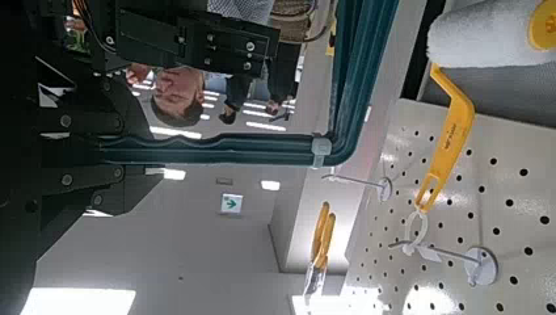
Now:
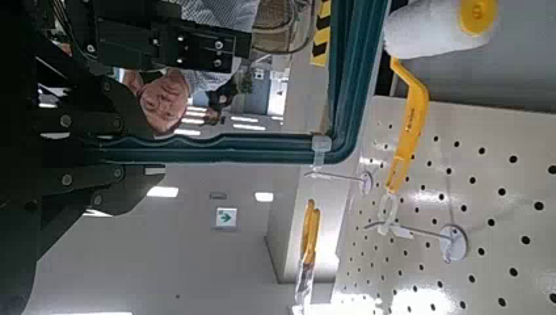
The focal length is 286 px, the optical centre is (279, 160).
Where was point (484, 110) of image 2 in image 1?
[530, 128]
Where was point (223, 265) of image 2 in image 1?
[226, 251]
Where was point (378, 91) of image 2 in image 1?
[405, 94]
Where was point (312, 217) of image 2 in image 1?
[327, 221]
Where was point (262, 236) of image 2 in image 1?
[266, 225]
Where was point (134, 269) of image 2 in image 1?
[139, 249]
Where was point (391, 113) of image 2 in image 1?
[418, 119]
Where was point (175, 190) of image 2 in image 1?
[182, 174]
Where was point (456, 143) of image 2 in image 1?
[493, 160]
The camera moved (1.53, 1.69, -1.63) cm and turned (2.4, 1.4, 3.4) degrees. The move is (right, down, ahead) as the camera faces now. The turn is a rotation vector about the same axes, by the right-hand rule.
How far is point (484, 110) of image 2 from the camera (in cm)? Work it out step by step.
Same point in image 1: (530, 128)
Lens distortion: small
With the camera's turn undone = (530, 128) rotated by (-2.4, -1.4, -3.4) degrees = (515, 126)
Parallax in x = 515 - 484 = 31 px
Pixels from centre = 515 - 279 = 236 px
Depth = (focal length * move right - pixels from centre * move ahead) / parallax = (286 * 1.53 - 236 * (-1.63)) / 31 = (437.58 - (-384.68)) / 31 = 822.26 / 31 = 26.5 cm
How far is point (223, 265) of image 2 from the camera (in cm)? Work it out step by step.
Same point in image 1: (226, 251)
Lens distortion: small
With the camera's turn undone = (226, 251) rotated by (-2.4, -1.4, -3.4) degrees = (224, 268)
Parallax in y = 268 - 265 = 3 px, too small to triangulate
Depth ~ 268.9 cm
